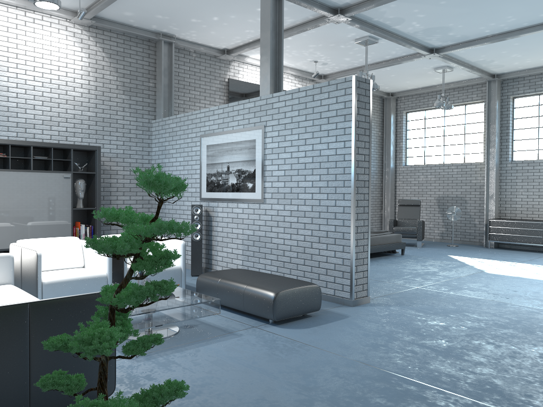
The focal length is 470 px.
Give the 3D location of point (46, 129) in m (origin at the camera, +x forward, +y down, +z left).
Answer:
(7.19, -1.14, 3.44)

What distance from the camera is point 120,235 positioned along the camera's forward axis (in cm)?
573

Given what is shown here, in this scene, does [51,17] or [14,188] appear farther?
[51,17]

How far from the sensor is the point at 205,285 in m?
5.06

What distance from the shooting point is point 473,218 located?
11490mm

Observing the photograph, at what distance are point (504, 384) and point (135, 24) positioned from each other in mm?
7311

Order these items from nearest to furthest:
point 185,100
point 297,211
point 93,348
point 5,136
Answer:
point 93,348 < point 297,211 < point 5,136 < point 185,100

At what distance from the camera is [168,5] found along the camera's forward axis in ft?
22.9

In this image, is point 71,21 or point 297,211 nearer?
point 297,211

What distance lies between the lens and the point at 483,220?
11301mm

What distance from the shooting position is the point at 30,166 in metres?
6.56

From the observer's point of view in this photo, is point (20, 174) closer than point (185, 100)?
Yes

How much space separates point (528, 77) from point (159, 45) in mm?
8059

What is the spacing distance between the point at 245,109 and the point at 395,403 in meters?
4.54

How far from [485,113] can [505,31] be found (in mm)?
3582

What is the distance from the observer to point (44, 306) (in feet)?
8.05

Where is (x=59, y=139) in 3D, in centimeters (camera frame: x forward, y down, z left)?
(732, -99, 331)

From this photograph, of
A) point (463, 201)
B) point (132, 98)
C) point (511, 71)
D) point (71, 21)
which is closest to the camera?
point (71, 21)

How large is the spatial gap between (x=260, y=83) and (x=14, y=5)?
3765mm

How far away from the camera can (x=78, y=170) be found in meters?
7.32

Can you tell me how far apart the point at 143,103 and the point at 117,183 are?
1.49 meters

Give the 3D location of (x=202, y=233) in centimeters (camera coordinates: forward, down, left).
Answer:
(697, 44, 103)

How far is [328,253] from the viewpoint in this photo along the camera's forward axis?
5349 mm
